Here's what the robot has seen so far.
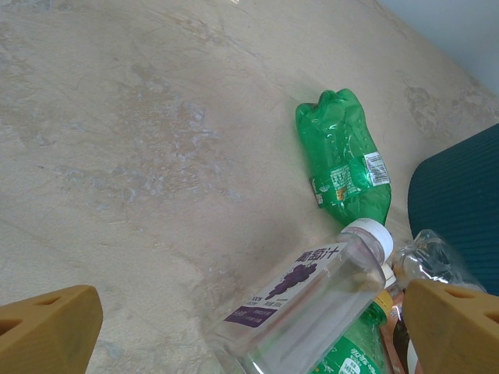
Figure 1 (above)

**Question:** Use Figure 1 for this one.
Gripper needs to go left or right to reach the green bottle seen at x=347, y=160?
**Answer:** Right, judging by the image.

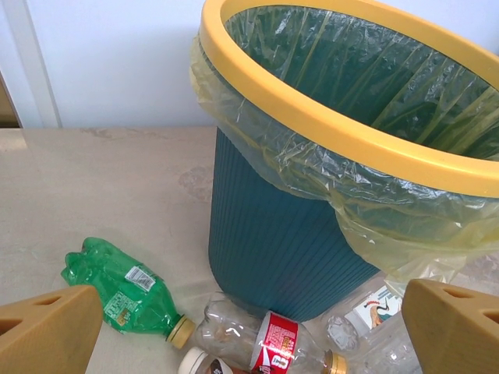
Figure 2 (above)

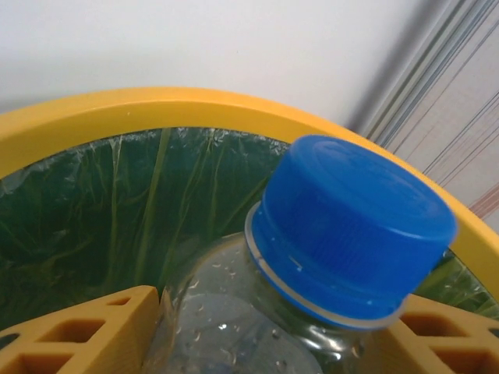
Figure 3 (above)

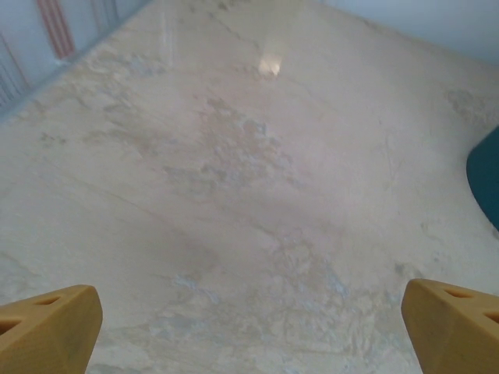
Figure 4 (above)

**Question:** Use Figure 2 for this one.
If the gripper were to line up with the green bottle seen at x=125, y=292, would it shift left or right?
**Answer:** Left, as far as I can tell.

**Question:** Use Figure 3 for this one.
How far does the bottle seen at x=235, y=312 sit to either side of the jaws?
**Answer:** About 0.3 centimeters left, I think.

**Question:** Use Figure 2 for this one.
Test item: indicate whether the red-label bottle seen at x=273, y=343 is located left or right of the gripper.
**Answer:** Looks like right.

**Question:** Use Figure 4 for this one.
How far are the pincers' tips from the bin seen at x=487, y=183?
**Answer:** The gap is 35.0 centimeters.

